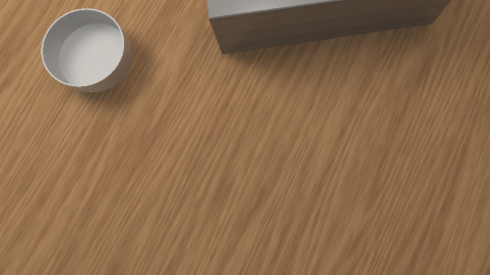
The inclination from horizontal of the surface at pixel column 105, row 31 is 0 deg.
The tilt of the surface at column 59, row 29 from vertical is 2 deg.
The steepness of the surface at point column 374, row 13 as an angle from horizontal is 90 deg.
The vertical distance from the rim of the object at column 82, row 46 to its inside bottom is 2.3 cm.
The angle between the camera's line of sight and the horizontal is 80 deg.
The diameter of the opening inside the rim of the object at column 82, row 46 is 5.9 cm.
